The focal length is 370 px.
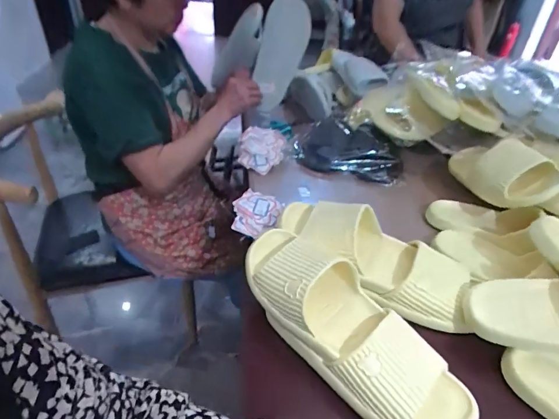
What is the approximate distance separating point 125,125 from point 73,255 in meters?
0.485

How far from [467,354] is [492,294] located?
0.083m

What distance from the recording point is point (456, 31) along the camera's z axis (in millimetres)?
1486

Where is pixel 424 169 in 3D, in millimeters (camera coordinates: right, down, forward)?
(317, -89, 818)

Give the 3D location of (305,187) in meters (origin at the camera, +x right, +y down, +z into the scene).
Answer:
(0.054, -0.045, 0.769)

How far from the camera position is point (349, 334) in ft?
1.431

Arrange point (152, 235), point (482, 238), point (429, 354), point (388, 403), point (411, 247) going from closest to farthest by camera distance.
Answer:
point (388, 403) → point (429, 354) → point (411, 247) → point (482, 238) → point (152, 235)

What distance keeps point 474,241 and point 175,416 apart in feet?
1.724

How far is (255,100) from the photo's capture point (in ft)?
2.989

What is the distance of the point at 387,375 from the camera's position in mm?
374

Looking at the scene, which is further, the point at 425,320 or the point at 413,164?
the point at 413,164

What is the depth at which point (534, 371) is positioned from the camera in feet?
1.428

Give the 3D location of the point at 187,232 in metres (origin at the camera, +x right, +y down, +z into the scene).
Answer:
(-0.238, 0.059, 0.965)

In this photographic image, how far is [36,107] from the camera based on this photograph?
6.673 ft

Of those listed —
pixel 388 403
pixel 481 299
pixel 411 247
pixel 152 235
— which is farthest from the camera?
pixel 152 235

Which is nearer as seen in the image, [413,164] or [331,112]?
[413,164]

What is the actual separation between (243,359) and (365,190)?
3.373 feet

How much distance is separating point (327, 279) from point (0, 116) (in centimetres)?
226.6

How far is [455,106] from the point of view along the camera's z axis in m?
0.815

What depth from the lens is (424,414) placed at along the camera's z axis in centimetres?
39.2

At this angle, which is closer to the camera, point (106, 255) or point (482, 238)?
point (482, 238)

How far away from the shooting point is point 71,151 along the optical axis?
228.9 centimetres

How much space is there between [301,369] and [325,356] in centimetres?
115.3
